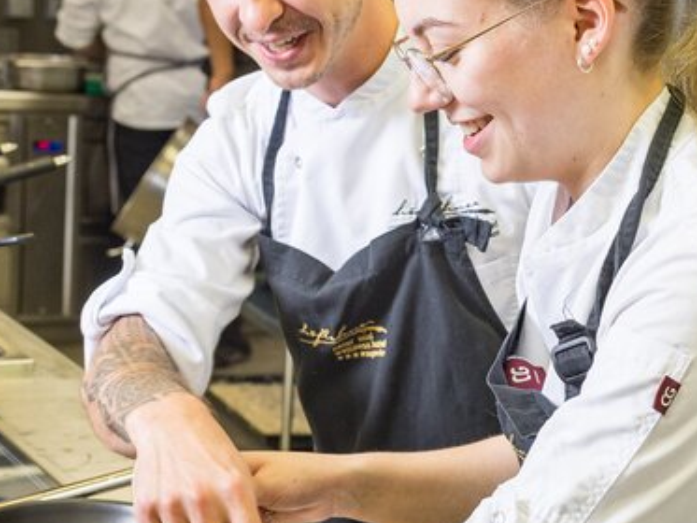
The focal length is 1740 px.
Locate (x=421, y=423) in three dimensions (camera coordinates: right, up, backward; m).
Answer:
(0.08, -0.18, -1.94)

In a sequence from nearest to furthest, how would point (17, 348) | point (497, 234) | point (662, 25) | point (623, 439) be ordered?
point (623, 439) → point (662, 25) → point (497, 234) → point (17, 348)

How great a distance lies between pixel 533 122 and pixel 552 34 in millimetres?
70

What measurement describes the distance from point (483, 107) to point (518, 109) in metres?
0.03

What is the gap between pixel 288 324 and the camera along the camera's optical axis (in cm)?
204

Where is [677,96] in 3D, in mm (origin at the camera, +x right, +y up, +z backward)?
(265, 133, -1422)

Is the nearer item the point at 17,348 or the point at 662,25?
the point at 662,25

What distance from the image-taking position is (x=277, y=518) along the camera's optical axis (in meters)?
1.63

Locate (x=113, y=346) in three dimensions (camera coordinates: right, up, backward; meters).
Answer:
(-0.27, -0.10, -1.97)

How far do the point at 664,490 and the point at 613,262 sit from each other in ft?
0.83

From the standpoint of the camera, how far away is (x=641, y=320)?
4.00 ft

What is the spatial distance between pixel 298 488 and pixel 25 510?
0.25m

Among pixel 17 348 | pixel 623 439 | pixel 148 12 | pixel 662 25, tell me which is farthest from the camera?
pixel 148 12

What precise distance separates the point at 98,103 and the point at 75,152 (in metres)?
0.21

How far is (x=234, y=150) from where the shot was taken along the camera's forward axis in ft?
6.84

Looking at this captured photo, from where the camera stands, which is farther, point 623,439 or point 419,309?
point 419,309

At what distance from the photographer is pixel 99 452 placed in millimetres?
1993

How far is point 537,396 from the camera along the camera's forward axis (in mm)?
1623

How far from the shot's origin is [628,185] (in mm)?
1394

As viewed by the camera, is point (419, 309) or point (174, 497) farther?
point (419, 309)

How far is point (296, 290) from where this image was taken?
6.61 feet

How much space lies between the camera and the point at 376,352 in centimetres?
196

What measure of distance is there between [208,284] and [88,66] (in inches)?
194
